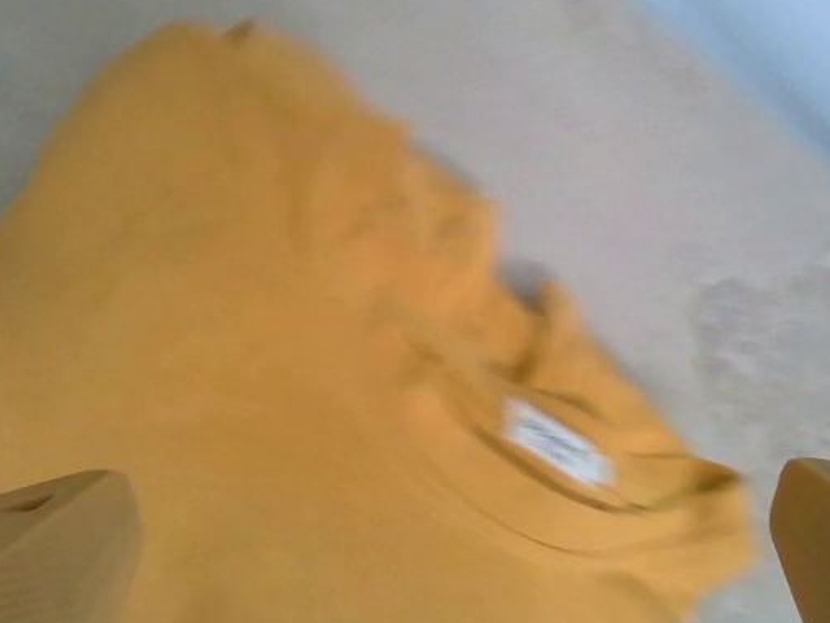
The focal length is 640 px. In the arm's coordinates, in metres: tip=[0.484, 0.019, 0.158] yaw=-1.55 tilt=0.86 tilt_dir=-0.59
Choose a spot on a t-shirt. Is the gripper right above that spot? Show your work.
T-shirt: at (253, 412)
Going straight down, the gripper lands at: (254, 448)
Gap right in the picture ≈ -0.001 m
Gap up in the picture ≈ 0.009 m
Picture right, in the arm's axes = (cos(yaw), sin(yaw)) = (cos(-1.55), sin(-1.55)) = (0.021, -1.000)
Picture up, in the arm's axes = (-sin(yaw), cos(yaw)) = (1.000, 0.021)
Move = gap right × picture right + gap up × picture up = -0.001 × (0.021, -1.000) + 0.009 × (1.000, 0.021) = (0.009, 0.001) m
New position = tip + move = (0.484, 0.019) + (0.009, 0.001) = (0.493, 0.020) m
Length of the move = √(0.009² + 0.001²) = 0.009 m
Lined up (within 0.02 m)? 0.009 < 0.02, so yes
